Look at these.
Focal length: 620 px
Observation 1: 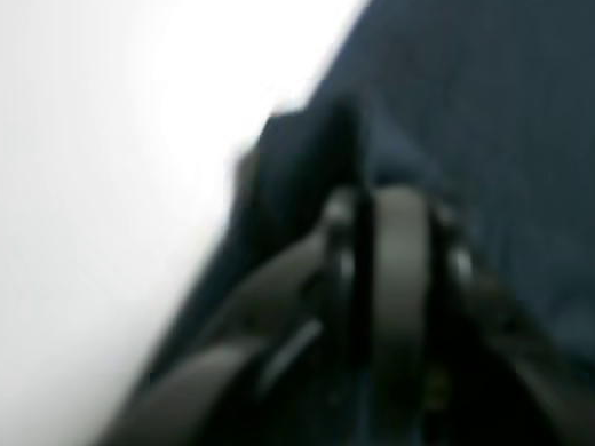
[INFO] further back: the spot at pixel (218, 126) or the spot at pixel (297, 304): the spot at pixel (218, 126)
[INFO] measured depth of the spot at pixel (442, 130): 19.3 centimeters
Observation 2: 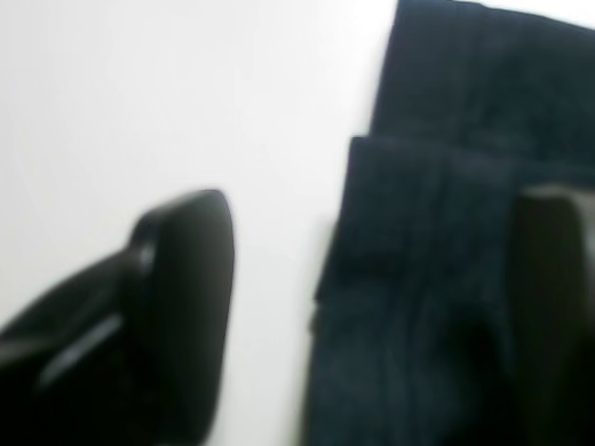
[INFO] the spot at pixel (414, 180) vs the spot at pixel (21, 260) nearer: the spot at pixel (414, 180)
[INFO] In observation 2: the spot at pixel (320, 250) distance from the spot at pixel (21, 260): 7.4 centimeters
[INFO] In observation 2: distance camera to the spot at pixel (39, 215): 16.4 centimeters
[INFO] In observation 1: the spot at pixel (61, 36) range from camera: 17.2 centimeters
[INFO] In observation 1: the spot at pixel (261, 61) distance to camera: 18.5 centimeters
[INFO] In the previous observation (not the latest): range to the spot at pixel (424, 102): 19.4 centimeters
